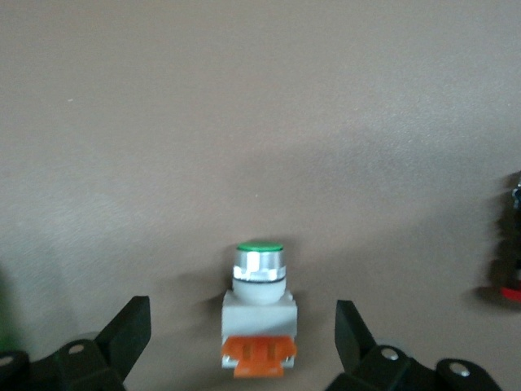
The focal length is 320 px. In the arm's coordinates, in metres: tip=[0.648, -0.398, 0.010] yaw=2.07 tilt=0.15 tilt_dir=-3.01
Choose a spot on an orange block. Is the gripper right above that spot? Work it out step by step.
Orange block: at (259, 356)
Where the gripper would land: (243, 318)
Offset right in the image: about 0.008 m
Offset up in the image: about -0.013 m
Image right, in the arm's axes = (cos(yaw), sin(yaw)) = (cos(2.07), sin(2.07)) = (-0.479, 0.878)
Image up, in the arm's axes = (-sin(yaw), cos(yaw)) = (-0.878, -0.479)
Move = offset right * image right + offset up * image up = 0.008 * (-0.479, 0.878) + (-0.013) * (-0.878, -0.479) = (0.008, 0.013) m
Target = tip + move = (0.648, -0.398) + (0.008, 0.013) = (0.656, -0.385) m
Distance to move = sqrt(0.008^2 + 0.013^2) = 0.015 m
Lined up (within 0.02 m)? 0.015 < 0.02, so yes
